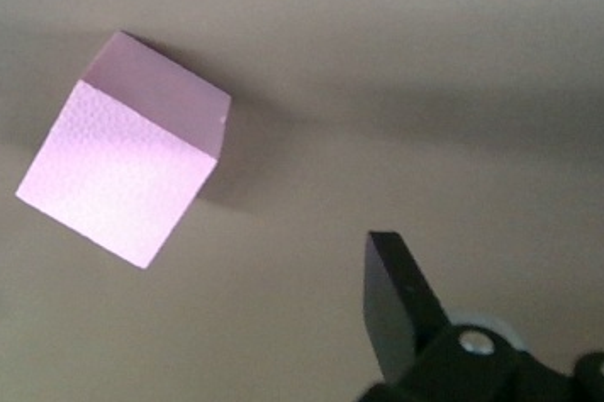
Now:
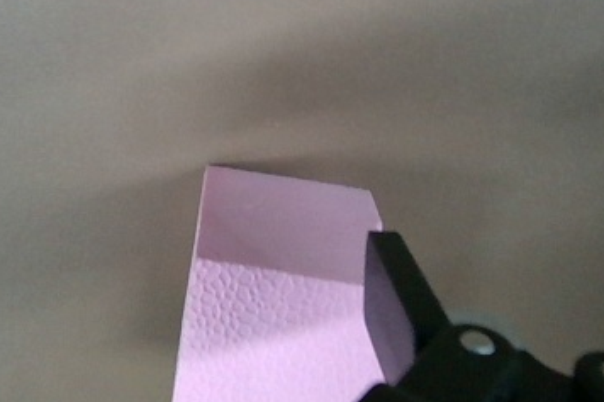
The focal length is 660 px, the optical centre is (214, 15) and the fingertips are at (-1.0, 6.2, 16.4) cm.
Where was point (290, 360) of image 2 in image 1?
[118, 177]
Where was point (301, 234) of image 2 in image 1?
[162, 97]
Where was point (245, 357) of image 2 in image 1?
[88, 161]
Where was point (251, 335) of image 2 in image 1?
[98, 148]
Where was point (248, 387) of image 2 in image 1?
[82, 184]
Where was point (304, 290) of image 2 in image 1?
[146, 131]
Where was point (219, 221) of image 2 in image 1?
[109, 65]
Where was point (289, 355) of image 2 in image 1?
[119, 174]
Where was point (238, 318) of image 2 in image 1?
[93, 132]
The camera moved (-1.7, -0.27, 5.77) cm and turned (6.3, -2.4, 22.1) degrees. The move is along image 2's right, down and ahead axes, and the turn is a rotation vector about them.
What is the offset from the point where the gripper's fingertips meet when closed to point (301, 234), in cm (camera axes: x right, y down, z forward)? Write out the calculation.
Match in image 1: (162, 97)
Lens distortion: small
Corrected for the turn = (162, 97) rotated by (-6.3, 2.4, -22.1) degrees = (238, 179)
Parallax in x = 238 - 301 = -63 px
Pixels from centre = 238 - 214 = 24 px
Depth = (focal length * move right - pixels from centre * move ahead) / parallax = (660 * (-1.7) - 24 * 5.77) / (-63) = (-1122 - 138.48) / (-63) = -1260.48 / (-63) = 20.0 cm
Right of the camera = (x - centre x) * depth / focal length = (301 - 214) * 20.0 / 660 = 2.6 cm
Down from the camera = (y - centre y) * depth / focal length = (234 - 15) * 20.0 / 660 = 6.6 cm
Offset = (right, down, depth) - fingertips = (2.6, 6.6, 20.0) - (-1.0, 6.2, 16.4) = (3.6, 0.4, 3.6) cm
Between the fingers? no
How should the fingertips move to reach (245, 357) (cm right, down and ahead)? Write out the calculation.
Match in image 1: (88, 161)
Lens distortion: small
Corrected for the turn = (88, 161) rotated by (-6.3, 2.4, -22.1) degrees = (192, 270)
Parallax in y = 270 - 357 = -87 px
Pixels from centre = 270 - 15 = 255 px
Depth = (focal length * move down - pixels from centre * move ahead) / parallax = (660 * (-0.27) - 255 * 5.77) / (-87) = (-178.2 - 1471.35) / (-87) = -1649.55 / (-87) = 19.0 cm
Right of the camera = (x - centre x) * depth / focal length = (245 - 214) * 19.0 / 660 = 0.9 cm
Down from the camera = (y - centre y) * depth / focal length = (357 - 15) * 19.0 / 660 = 9.8 cm
Offset = (right, down, depth) - fingertips = (0.9, 9.8, 19.0) - (-1.0, 6.2, 16.4) = (1.9, 3.6, 2.6) cm
Between the fingers? no
